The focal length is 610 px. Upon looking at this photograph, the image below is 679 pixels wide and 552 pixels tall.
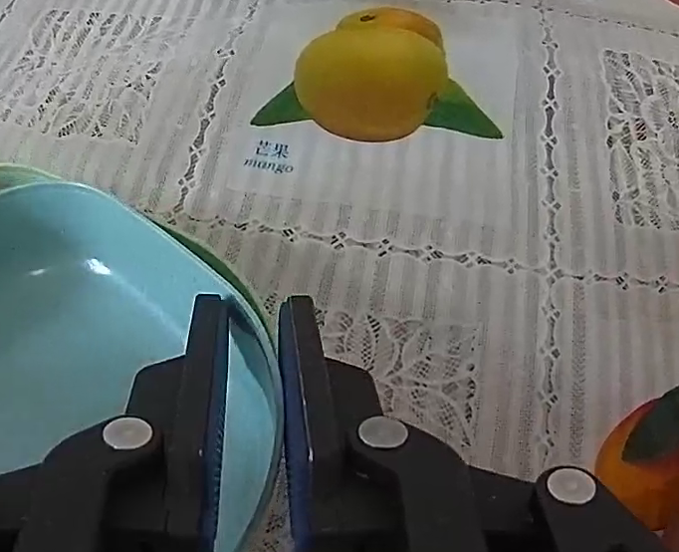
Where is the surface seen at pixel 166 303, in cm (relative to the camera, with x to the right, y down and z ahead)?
(-4.4, 0.8, 15.4)

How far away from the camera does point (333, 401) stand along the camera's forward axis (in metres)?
0.09

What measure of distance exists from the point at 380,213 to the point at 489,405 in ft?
0.23

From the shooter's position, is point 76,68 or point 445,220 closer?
point 445,220

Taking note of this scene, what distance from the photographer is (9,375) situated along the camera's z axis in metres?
0.15

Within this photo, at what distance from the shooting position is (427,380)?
0.17 metres

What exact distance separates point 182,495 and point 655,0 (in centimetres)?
29.4

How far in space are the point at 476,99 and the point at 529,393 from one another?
0.11 meters

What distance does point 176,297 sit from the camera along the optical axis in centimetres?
15.1

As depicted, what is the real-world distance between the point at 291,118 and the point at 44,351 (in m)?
0.12

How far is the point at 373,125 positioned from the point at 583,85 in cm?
8.8

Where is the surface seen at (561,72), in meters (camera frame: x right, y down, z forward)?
(0.090, -0.076, 0.223)

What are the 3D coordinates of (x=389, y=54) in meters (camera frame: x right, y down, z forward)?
(0.020, -0.082, 0.220)

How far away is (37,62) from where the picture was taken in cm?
22.8

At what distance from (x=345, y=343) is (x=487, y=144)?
87mm

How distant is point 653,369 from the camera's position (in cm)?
17.3

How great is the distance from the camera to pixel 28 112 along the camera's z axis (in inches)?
8.44

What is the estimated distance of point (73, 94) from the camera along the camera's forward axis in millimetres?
218

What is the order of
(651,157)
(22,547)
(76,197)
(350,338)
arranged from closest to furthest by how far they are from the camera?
1. (22,547)
2. (76,197)
3. (350,338)
4. (651,157)

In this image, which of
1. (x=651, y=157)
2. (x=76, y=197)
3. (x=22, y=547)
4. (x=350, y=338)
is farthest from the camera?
(x=651, y=157)

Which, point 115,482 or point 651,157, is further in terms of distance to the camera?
point 651,157

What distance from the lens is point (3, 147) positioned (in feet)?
0.67
